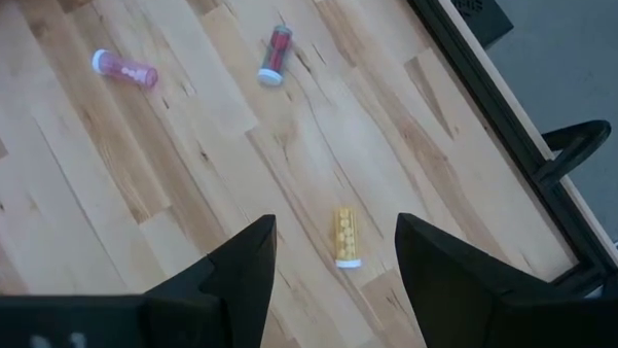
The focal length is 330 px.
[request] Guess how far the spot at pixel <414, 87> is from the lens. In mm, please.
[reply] 387 millimetres.
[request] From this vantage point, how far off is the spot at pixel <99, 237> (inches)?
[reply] 14.4 inches.
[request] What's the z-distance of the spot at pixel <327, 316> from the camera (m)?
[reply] 0.363 metres.
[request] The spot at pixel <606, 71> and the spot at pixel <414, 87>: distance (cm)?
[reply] 136.4 centimetres.
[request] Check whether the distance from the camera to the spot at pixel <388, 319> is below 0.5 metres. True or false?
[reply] True.
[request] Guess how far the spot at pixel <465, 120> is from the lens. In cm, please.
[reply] 38.5 centimetres.
